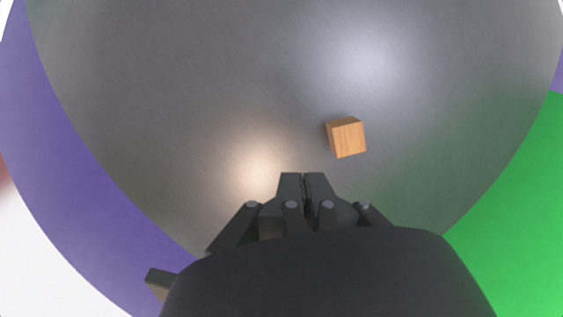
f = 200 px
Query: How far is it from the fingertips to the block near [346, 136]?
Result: 5.7 centimeters.
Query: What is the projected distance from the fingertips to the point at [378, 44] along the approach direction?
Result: 6.8 centimeters.
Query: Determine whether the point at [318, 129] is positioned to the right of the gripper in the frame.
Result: Yes.
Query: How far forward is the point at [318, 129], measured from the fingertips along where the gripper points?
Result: 6.5 centimeters.
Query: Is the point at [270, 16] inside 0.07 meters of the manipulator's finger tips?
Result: No.
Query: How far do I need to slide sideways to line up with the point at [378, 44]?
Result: Right 6.9 centimeters.
